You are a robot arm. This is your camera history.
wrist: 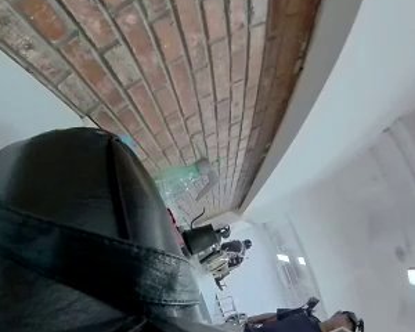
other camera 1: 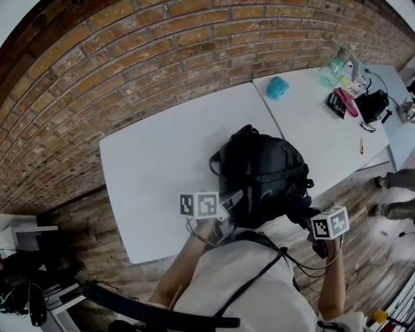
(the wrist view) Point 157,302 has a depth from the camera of 9.6 centimeters.
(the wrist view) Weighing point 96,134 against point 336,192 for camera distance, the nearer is point 96,134.
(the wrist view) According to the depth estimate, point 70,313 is 7.2 centimeters from the camera.
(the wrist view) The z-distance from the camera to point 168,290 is 10.3 centimeters.
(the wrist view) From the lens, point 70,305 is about 7.5 centimeters away.
